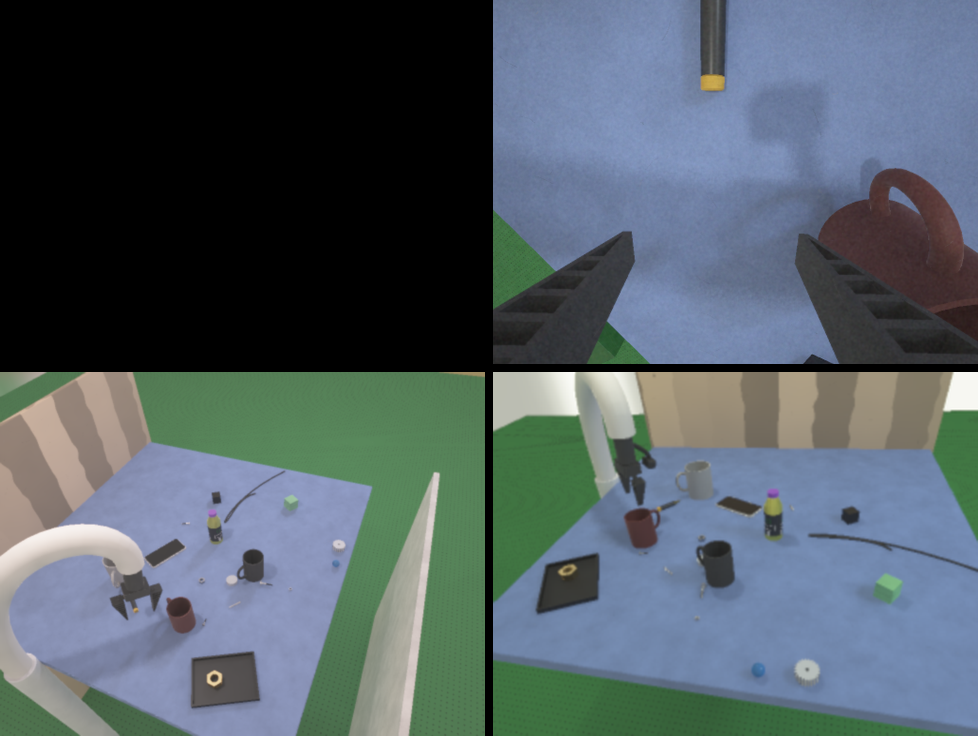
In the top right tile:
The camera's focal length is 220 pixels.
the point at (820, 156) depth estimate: 7 inches.
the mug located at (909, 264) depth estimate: 4 inches.
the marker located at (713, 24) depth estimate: 5 inches.
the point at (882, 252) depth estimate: 5 inches.
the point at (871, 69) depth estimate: 6 inches.
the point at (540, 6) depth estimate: 6 inches.
